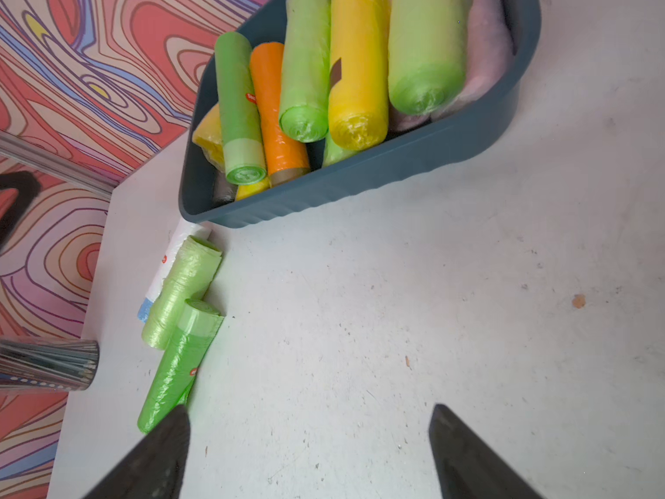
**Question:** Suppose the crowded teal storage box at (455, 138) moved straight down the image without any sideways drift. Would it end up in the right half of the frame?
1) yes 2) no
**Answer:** 1

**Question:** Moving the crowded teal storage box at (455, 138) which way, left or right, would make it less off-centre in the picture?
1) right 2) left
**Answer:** 2

